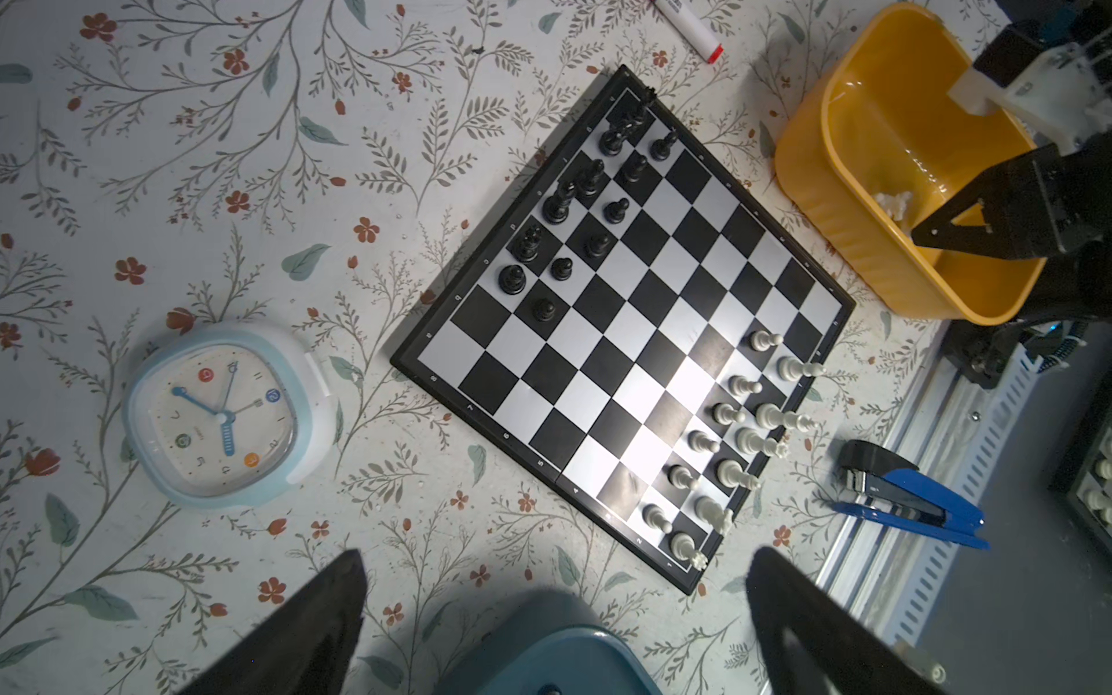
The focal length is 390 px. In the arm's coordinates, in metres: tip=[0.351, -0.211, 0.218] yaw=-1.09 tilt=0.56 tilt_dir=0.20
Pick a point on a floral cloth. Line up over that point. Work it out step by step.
Floral cloth: pixel (218, 134)
Spot straight below the gripper: (506, 444)
Error right in the image: about -0.193 m
Error up in the image: about 0.197 m
Image right, in the arm's axes = (cos(yaw), sin(yaw)) = (cos(-1.09), sin(-1.09)) = (0.462, -0.887)
Image up, in the arm's axes = (-sin(yaw), cos(yaw)) = (0.887, 0.462)
Move = error right * image right + error up * image up = -0.193 * (0.462, -0.887) + 0.197 * (0.887, 0.462) = (0.086, 0.262) m
Goal = tip + move = (0.351, -0.211) + (0.086, 0.262) = (0.437, 0.051) m
Distance to move = sqrt(0.086^2 + 0.262^2) = 0.276 m
Lined up before moving (within 0.02 m)? 0.276 >= 0.02, so no
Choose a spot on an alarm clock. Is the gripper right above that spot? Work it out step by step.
Alarm clock: pixel (229, 403)
Spot straight below the gripper: (506, 444)
Error right in the image: about -0.165 m
Error up in the image: about 0.031 m
Image right, in the arm's axes = (cos(yaw), sin(yaw)) = (cos(-1.09), sin(-1.09)) = (0.462, -0.887)
Image up, in the arm's axes = (-sin(yaw), cos(yaw)) = (0.887, 0.462)
Move = error right * image right + error up * image up = -0.165 * (0.462, -0.887) + 0.031 * (0.887, 0.462) = (-0.049, 0.161) m
Goal = tip + move = (0.351, -0.211) + (-0.049, 0.161) = (0.302, -0.050) m
Distance to move = sqrt((-0.049)^2 + 0.161^2) = 0.168 m
Lined up (within 0.02 m)? 0.168 >= 0.02, so no
